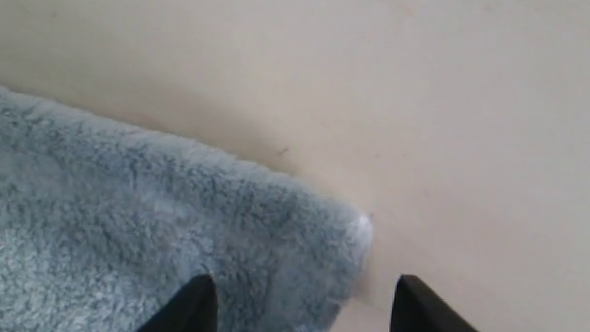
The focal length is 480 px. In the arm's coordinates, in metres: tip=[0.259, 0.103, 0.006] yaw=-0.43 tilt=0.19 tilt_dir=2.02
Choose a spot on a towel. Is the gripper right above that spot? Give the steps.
Towel: pixel (119, 212)
Spot straight below the gripper: (307, 307)
Gap right in the picture ≈ -0.050 m
Gap up in the picture ≈ 0.021 m
Picture right, in the arm's axes = (cos(yaw), sin(yaw)) = (cos(-0.43), sin(-0.43)) = (0.909, -0.417)
Picture up, in the arm's axes = (-sin(yaw), cos(yaw)) = (0.417, 0.909)
Move = gap right * picture right + gap up * picture up = -0.050 * (0.909, -0.417) + 0.021 * (0.417, 0.909) = (-0.037, 0.040) m
New position = tip + move = (0.259, 0.103) + (-0.037, 0.040) = (0.222, 0.143) m
Distance to move = sqrt((-0.037)^2 + 0.040^2) = 0.054 m
Lined up (within 0.02 m)? 0.054 >= 0.02, so no
